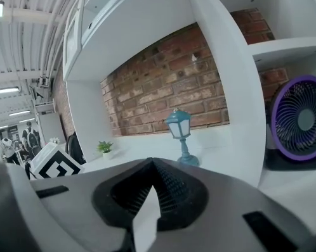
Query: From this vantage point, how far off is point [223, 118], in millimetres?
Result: 395 millimetres from the camera.
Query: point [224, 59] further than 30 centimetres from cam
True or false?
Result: False.
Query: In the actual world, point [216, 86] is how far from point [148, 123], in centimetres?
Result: About 41.3 centimetres, straight-line.
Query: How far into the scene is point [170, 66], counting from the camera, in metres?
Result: 0.427 metres or so.
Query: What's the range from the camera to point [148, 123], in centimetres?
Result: That's 58.9 centimetres.
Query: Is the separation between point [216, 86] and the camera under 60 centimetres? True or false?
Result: True.
